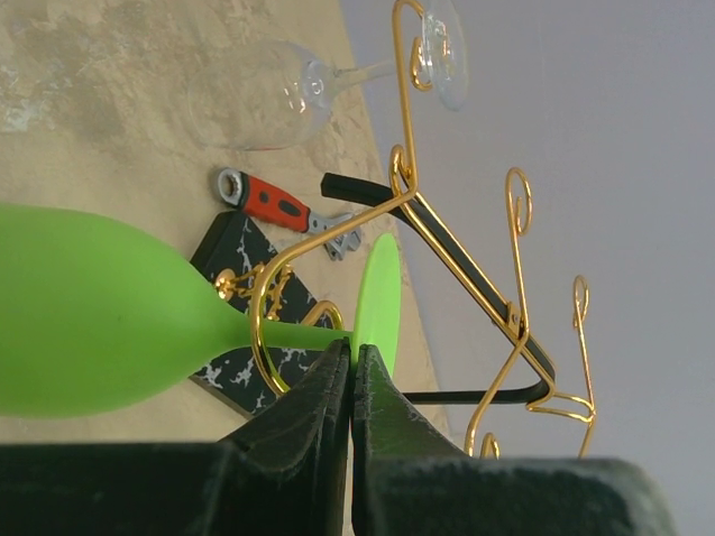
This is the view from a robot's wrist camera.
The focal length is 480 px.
### The spot at pixel <154, 322> or the spot at pixel <360, 154>, farther from camera? Answer in a sentence.
Of the spot at pixel <154, 322> and the spot at pixel <360, 154>, the more remote from the camera is the spot at pixel <360, 154>.

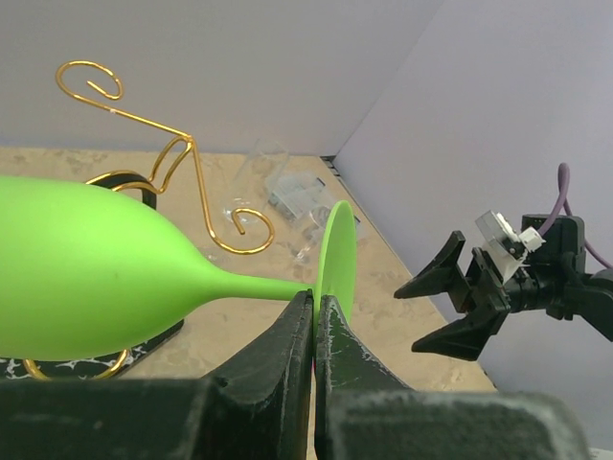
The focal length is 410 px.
### The spot at pixel <136, 310> or the spot at pixel <271, 351>, farther from camera? Answer in a sentence.
Of the spot at pixel <136, 310> and the spot at pixel <271, 351>, the more remote from the camera is the spot at pixel <136, 310>.

